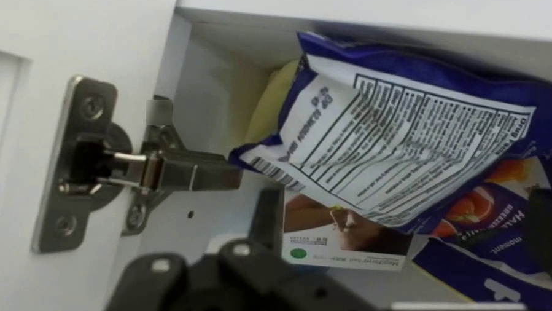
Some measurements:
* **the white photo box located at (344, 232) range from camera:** 331 millimeters
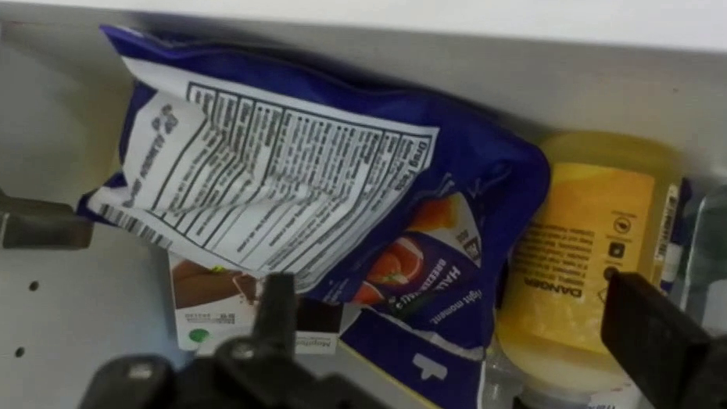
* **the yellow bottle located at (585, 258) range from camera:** 183 millimeters
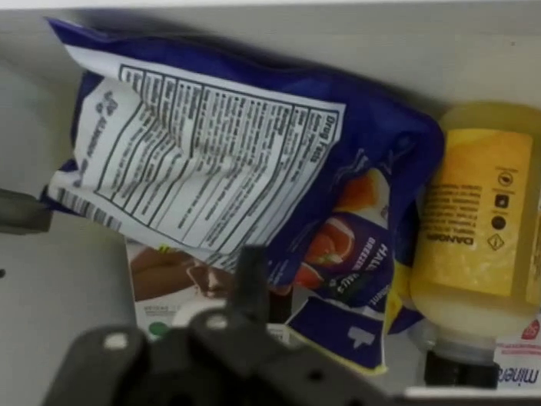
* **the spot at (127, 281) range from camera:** 373 millimeters
